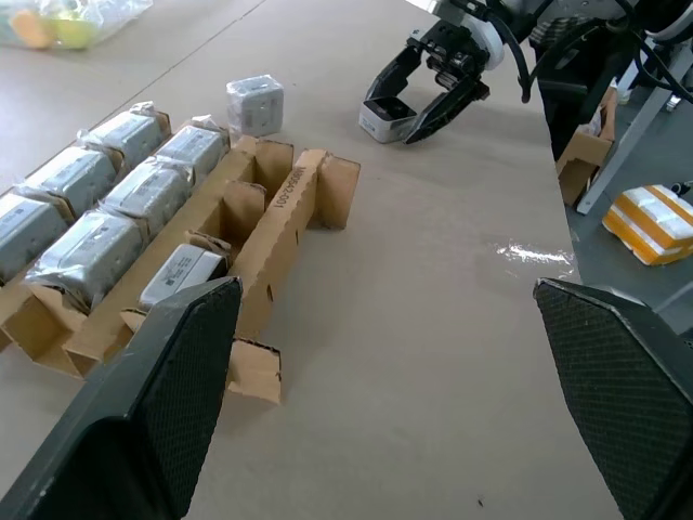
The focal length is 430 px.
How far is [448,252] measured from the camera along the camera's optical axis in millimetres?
288

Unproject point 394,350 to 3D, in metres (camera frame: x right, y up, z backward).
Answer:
(0.026, -0.048, -0.229)

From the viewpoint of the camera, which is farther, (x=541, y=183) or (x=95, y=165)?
(x=541, y=183)

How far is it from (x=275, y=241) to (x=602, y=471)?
0.175 metres

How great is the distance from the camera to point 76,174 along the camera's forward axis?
0.224m

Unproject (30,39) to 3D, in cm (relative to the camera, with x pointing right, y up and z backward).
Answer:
(-28.7, 20.2, -38.2)

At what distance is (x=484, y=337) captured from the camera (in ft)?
0.789

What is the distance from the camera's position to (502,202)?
33.4 cm

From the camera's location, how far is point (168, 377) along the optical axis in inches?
2.54

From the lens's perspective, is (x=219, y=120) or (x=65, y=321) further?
(x=219, y=120)

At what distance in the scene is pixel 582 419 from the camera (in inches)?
3.30

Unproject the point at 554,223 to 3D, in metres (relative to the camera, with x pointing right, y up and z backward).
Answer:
(0.158, 0.029, -0.322)

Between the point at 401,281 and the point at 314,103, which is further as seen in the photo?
the point at 314,103

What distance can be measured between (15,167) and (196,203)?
0.156 meters

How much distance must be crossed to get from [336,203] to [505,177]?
16.4cm

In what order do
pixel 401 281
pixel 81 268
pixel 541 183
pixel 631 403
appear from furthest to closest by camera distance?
1. pixel 541 183
2. pixel 401 281
3. pixel 81 268
4. pixel 631 403

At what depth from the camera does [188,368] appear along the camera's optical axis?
2.83 inches

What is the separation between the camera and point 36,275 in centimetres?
17.4

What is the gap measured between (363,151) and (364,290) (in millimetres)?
151

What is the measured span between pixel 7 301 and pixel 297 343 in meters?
0.131

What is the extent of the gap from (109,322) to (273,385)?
7.5 centimetres

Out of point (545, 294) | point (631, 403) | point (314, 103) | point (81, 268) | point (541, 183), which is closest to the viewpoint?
point (631, 403)

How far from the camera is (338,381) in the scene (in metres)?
0.213
